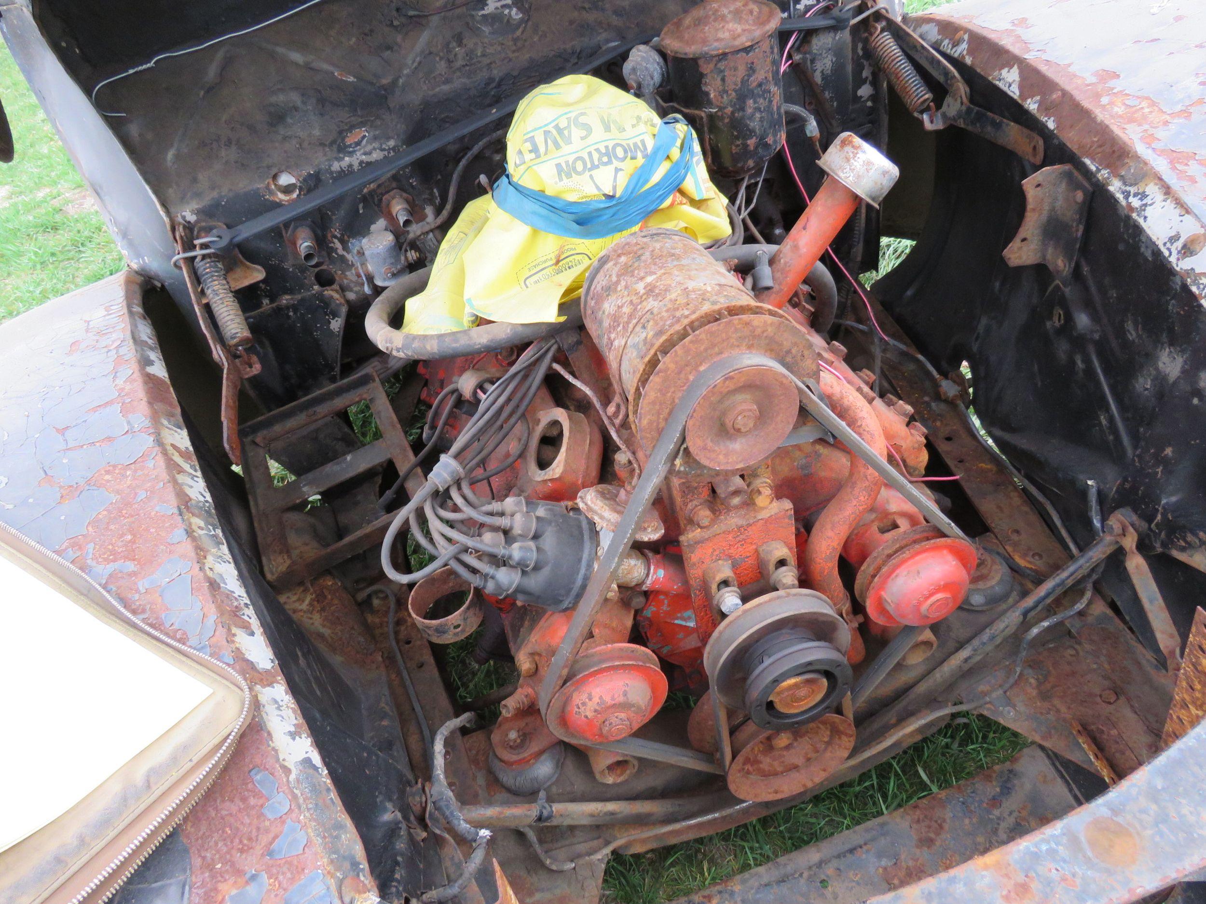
Determine whether the orange filler tube seen at [829, 211] is positioned farther from the camera than the pink wire seen at [841, 268]. True or false?
=> False
Quick one: depth of the yellow plastic bag seen at [566, 168]? I need it in m.
=> 0.965m
Camera-wise, the spot at pixel [280, 323] or the black rubber hose seen at [449, 339], which is closer?
=> The black rubber hose seen at [449, 339]
Estimate depth: the spot at pixel [106, 42]. I need it in m.
=> 1.032m
Please estimate how far the yellow plastic bag seen at [566, 168] lies from the pink wire seen at [841, 268]. I need it in m.
=> 0.462m
Which of the spot at pixel [1075, 390] and the spot at pixel [663, 334] is at the greater distance from the camera?
=> The spot at pixel [1075, 390]
Please determine how far apart the orange filler tube seen at [829, 211] and the black rubber hose seen at [449, 339] are. I need it in m.
=> 0.374m
What's the as-the-crow-flies distance from the spot at pixel [106, 42] to the spot at pixel [1075, 390]? I need it in m.
=> 1.032m
